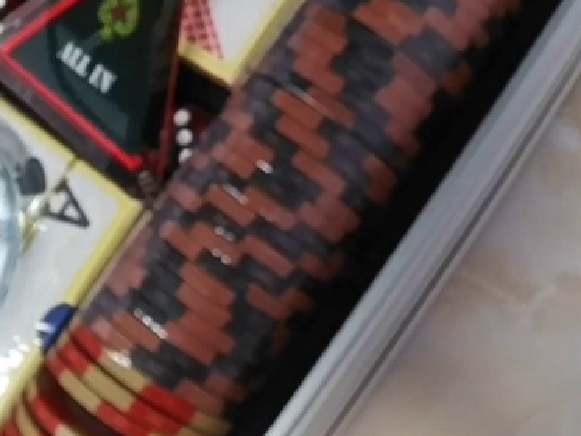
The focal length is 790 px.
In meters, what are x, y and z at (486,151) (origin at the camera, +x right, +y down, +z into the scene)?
(0.035, -0.012, 0.138)

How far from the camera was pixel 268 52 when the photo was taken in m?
0.148

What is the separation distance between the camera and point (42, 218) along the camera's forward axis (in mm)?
173

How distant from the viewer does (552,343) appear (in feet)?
0.509

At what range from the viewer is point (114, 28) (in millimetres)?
176

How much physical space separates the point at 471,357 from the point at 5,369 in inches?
3.92

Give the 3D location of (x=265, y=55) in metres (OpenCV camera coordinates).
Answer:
(-0.005, -0.031, 0.148)

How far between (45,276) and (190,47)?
59mm

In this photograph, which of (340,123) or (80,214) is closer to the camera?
(340,123)

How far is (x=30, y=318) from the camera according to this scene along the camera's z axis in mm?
167

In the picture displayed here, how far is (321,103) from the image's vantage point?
0.138 m

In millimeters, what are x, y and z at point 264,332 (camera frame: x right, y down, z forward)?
(-5, 20, 140)

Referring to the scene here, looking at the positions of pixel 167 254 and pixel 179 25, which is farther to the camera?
pixel 179 25

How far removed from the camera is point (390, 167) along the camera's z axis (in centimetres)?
14.1

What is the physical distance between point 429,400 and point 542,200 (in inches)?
1.90

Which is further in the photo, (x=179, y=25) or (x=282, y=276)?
(x=179, y=25)

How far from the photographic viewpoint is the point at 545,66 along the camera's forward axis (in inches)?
5.40

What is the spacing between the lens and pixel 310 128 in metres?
0.137

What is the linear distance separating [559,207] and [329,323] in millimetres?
57

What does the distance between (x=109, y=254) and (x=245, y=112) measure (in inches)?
1.85

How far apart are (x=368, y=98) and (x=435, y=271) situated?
3.8 cm
